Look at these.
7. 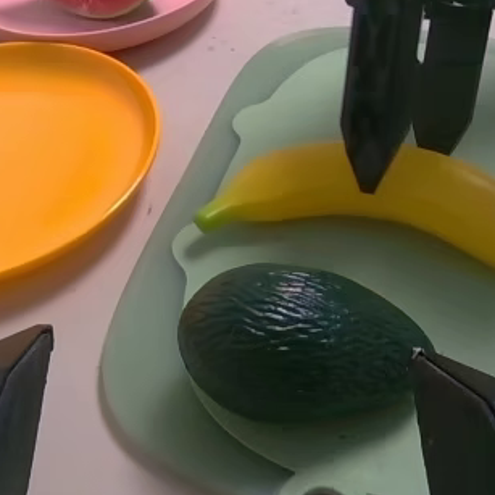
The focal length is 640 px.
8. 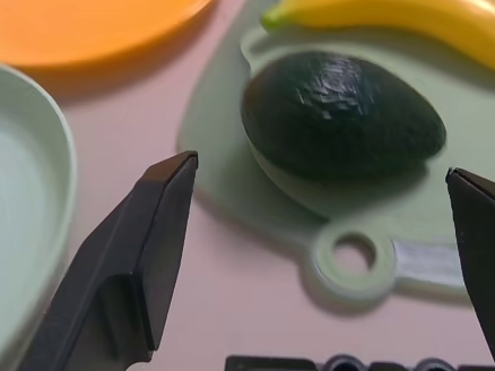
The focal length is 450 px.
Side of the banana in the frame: right.
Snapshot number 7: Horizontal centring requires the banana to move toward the left.
